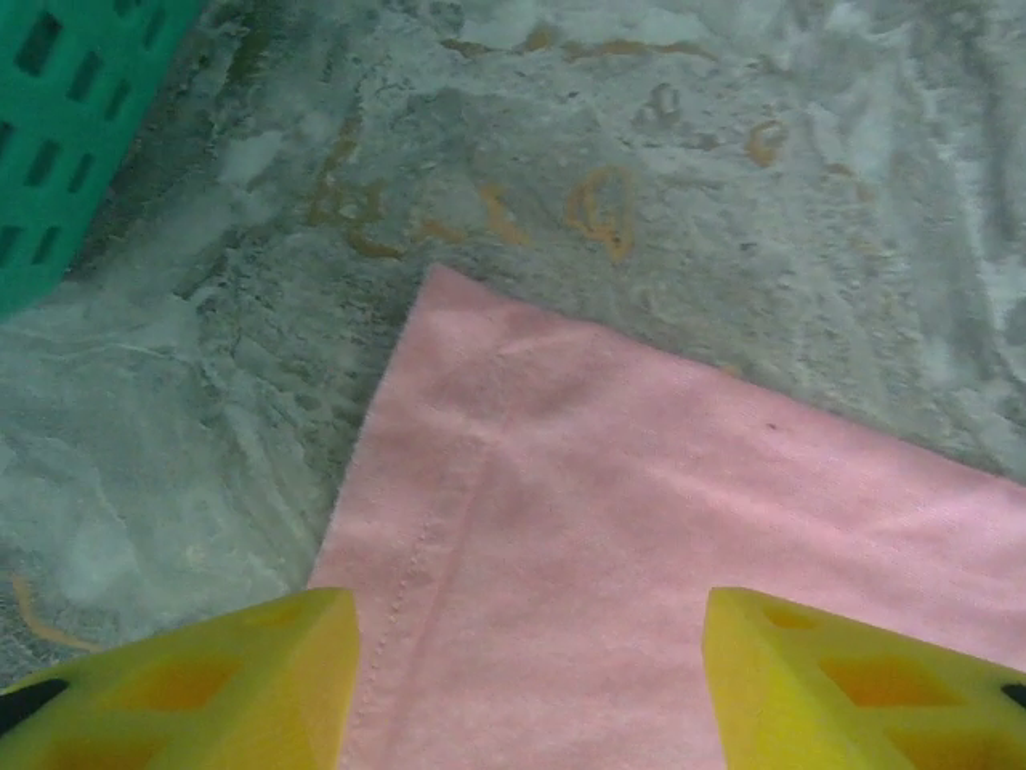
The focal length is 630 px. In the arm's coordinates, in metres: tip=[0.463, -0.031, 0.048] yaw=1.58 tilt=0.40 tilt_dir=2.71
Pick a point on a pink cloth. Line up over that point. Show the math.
Pink cloth: pixel (553, 488)
Spot straight below the gripper: (504, 556)
Offset right in the picture: about 0.009 m
Offset up in the picture: about 0.013 m
Picture right, in the arm's axes = (cos(yaw), sin(yaw)) = (cos(1.58), sin(1.58)) = (-0.009, 1.000)
Picture up, in the arm's axes = (-sin(yaw), cos(yaw)) = (-1.000, -0.009)
Move = offset right * picture right + offset up * picture up = 0.009 * (-0.009, 1.000) + 0.013 * (-1.000, -0.009) = (-0.013, 0.009) m
New position = tip + move = (0.463, -0.031) + (-0.013, 0.009) = (0.450, -0.022) m
Distance to move = sqrt((-0.013)^2 + 0.009^2) = 0.016 m
Lined up before the move (within 0.02 m)? 0.016 < 0.02, so yes
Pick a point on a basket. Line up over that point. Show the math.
Basket: pixel (84, 63)
Spot straight below the gripper: (504, 556)
Offset right in the picture: about -0.057 m
Offset up in the picture: about 0.078 m
Picture right, in the arm's axes = (cos(yaw), sin(yaw)) = (cos(1.58), sin(1.58)) = (-0.009, 1.000)
Picture up, in the arm's axes = (-sin(yaw), cos(yaw)) = (-1.000, -0.009)
Move = offset right * picture right + offset up * picture up = -0.057 * (-0.009, 1.000) + 0.078 * (-1.000, -0.009) = (-0.077, -0.058) m
New position = tip + move = (0.463, -0.031) + (-0.077, -0.058) = (0.386, -0.089) m
Distance to move = sqrt((-0.077)^2 + (-0.058)^2) = 0.096 m
Lined up before the move (within 0.02 m)? 0.096 >= 0.02, so no
